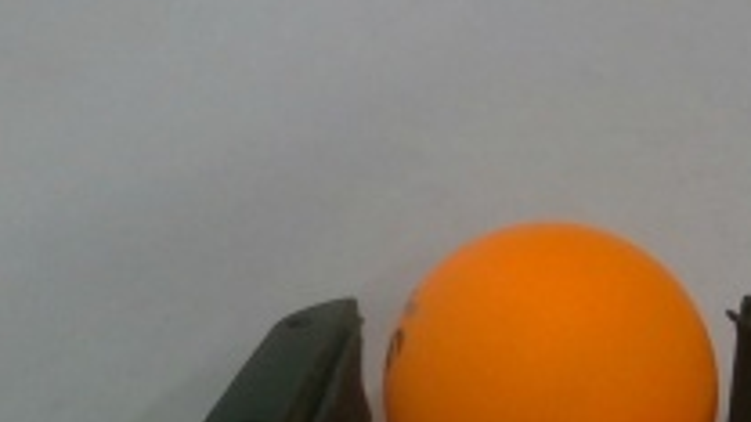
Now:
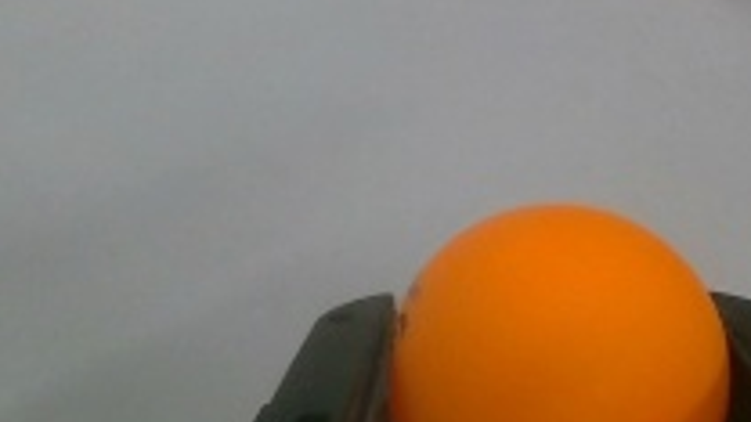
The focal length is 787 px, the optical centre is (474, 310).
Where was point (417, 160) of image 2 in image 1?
[253, 27]
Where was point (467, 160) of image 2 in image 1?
[325, 16]
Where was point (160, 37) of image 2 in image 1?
out of view
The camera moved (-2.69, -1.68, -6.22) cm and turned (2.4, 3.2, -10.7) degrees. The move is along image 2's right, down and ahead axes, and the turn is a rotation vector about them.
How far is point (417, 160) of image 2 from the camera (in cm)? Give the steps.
Same point in image 1: (253, 27)
Lens distortion: small
Without the rotation = (253, 27) rotated by (-2.4, -3.2, 10.7) degrees = (263, 20)
Parallax in x = 263 - 417 = -154 px
Pixels from centre = 263 - 474 = -211 px
Depth = (focal length * move right - pixels from centre * move ahead) / parallax = (787 * (-2.69) - (-211) * (-6.22)) / (-154) = (-2117.03 - 1312.42) / (-154) = -3429.45 / (-154) = 22.3 cm
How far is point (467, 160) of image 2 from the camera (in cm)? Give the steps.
Same point in image 1: (325, 16)
Lens distortion: small
Without the rotation = (325, 16) rotated by (-2.4, -3.2, 10.7) degrees = (336, 24)
Parallax in y = 24 - 160 = -136 px
Pixels from centre = 24 - 310 = -286 px
Depth = (focal length * move down - pixels from centre * move ahead) / parallax = (787 * (-1.68) - (-286) * (-6.22)) / (-136) = (-1322.16 - 1778.92) / (-136) = -3101.08 / (-136) = 22.8 cm
